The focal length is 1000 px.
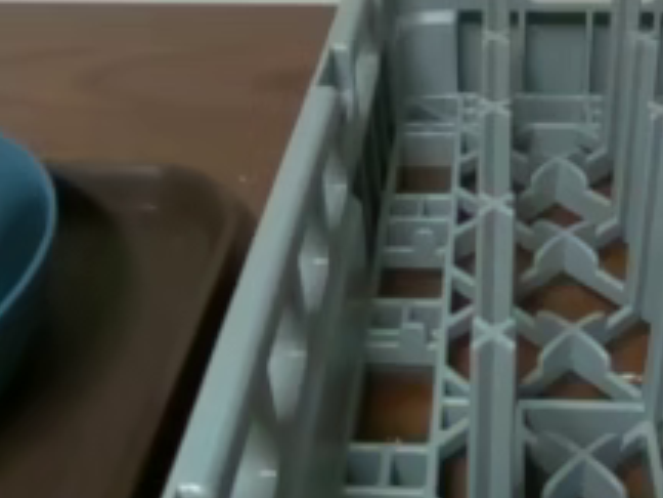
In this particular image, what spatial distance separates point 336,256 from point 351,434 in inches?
2.34

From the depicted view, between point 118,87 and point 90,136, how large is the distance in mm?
52

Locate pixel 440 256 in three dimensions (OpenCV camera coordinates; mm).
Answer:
(44, 3, 395)

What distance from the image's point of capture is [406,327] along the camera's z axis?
0.357 m

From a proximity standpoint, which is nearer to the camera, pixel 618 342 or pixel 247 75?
pixel 618 342

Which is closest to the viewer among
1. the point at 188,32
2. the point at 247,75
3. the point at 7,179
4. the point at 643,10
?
the point at 7,179

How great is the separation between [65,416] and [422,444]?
0.396ft

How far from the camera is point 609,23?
1.484 ft

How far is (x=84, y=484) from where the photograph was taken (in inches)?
12.91

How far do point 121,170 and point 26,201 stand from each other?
80 millimetres

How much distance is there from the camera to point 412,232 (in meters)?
0.407

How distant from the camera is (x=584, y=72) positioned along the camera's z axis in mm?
466

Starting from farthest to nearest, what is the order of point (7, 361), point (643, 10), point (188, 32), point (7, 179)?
1. point (188, 32)
2. point (643, 10)
3. point (7, 179)
4. point (7, 361)

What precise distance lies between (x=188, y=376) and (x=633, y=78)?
22.0 cm

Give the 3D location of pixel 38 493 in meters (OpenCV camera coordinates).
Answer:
(-0.089, 0.074, 0.326)

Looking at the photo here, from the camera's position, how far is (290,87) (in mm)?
532

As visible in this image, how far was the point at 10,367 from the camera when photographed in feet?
1.133

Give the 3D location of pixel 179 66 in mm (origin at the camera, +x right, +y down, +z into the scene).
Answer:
(-83, -103, 561)

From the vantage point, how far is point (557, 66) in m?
0.466

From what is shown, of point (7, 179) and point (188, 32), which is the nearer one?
point (7, 179)

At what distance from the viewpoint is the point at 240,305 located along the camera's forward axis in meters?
0.231

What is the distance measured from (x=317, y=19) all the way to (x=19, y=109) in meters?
0.180

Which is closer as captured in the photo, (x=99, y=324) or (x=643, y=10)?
(x=99, y=324)
